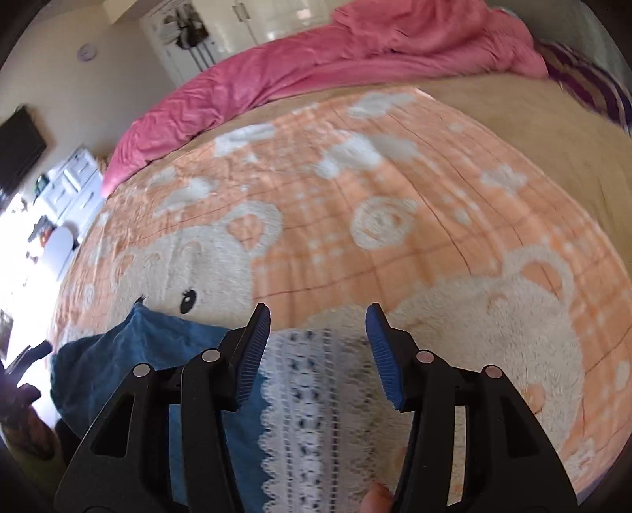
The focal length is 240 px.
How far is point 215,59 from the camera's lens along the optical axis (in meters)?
2.189

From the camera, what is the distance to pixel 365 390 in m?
0.131

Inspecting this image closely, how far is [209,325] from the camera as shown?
0.204m

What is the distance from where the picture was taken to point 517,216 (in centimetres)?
17.4

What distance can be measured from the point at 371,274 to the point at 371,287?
0.012 metres

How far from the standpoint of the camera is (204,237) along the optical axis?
0.307m

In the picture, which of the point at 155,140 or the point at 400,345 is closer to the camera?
the point at 400,345

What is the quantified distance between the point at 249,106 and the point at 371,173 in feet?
1.893

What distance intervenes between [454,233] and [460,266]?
0.034 m

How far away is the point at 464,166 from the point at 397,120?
0.518 feet

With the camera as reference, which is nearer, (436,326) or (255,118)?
(436,326)

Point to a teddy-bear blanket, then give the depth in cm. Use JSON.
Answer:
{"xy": [395, 189], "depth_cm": 24.0}

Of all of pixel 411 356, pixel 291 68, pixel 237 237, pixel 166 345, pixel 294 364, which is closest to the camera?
pixel 411 356

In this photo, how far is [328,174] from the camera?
11.65 inches

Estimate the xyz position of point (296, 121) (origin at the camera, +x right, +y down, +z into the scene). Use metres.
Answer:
(-0.037, -0.253, 0.422)

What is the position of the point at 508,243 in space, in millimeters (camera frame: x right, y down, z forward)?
(170, -8, 165)

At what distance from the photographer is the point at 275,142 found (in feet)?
1.312

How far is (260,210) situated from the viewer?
0.973ft
